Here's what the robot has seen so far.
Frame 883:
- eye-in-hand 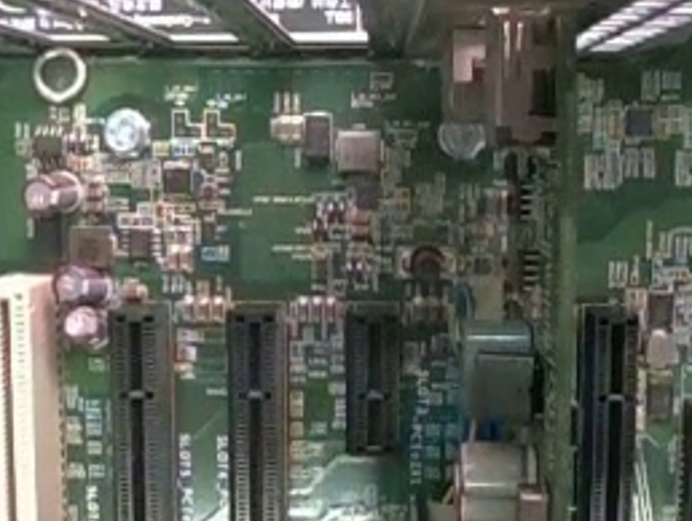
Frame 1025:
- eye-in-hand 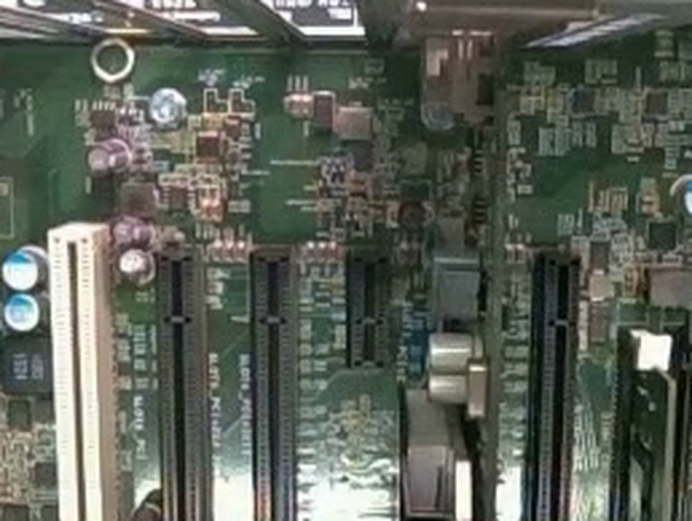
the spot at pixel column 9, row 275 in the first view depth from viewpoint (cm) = 19
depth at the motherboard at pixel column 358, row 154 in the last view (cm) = 23
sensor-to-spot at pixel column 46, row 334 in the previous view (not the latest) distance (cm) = 18
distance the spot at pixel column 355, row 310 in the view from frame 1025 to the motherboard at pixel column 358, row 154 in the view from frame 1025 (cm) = 3
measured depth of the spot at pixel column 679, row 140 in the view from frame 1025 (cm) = 22
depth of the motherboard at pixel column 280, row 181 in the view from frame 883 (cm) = 19
